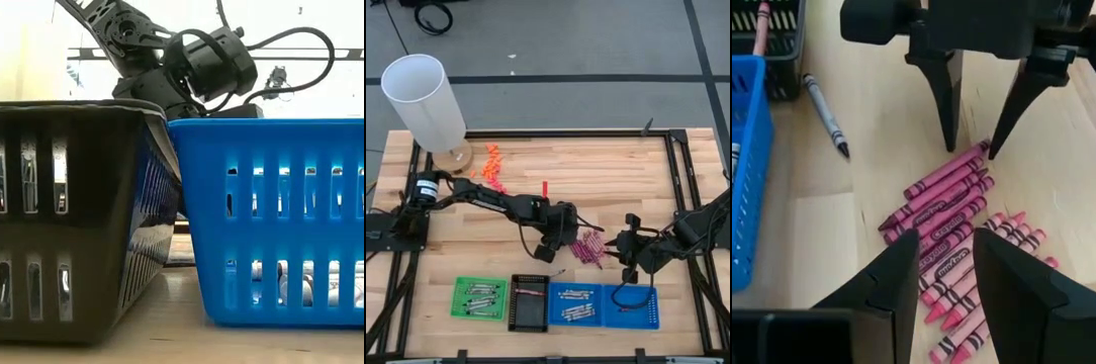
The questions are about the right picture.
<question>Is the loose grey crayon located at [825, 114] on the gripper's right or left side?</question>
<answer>Left for the loose grey crayon located at [825, 114].</answer>
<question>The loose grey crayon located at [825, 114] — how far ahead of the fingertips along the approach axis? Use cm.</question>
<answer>Looks like 16.5 centimetres.</answer>
